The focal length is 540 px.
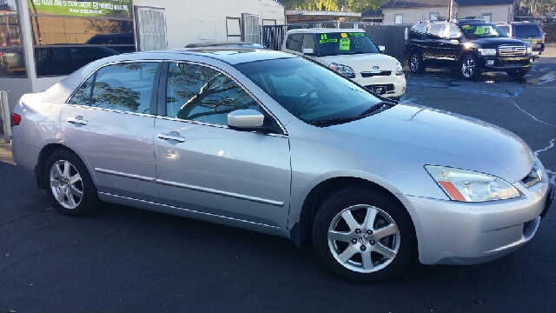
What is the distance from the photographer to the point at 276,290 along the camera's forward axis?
3697 millimetres

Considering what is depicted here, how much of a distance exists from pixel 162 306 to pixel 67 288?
79cm

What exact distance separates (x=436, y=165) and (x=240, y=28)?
14.8 meters

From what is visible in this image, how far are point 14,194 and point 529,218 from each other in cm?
527

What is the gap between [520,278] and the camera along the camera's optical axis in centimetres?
374

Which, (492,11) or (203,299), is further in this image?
(492,11)

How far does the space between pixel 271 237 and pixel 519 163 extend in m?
2.06

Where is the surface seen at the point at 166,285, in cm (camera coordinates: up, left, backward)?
(-91, 79, -379)

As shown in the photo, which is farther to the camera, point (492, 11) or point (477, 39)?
point (492, 11)

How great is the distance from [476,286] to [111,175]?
123 inches

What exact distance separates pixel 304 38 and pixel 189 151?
29.9 feet

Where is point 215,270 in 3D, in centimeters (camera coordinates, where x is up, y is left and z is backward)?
(-86, 47, -402)

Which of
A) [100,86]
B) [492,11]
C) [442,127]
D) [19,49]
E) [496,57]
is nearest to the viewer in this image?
[442,127]

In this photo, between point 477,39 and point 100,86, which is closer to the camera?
point 100,86

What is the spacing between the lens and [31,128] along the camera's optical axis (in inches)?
207

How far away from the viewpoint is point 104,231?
4875mm

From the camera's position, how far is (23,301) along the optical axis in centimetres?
362

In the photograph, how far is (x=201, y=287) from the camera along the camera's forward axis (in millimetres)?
3760

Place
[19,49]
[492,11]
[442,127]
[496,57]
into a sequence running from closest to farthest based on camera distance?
[442,127] < [19,49] < [496,57] < [492,11]

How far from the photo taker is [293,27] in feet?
65.1

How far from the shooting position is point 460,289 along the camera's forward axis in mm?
3627

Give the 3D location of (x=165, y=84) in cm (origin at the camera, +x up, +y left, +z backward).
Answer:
(61, 96, -456)

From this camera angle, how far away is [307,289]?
3.68m
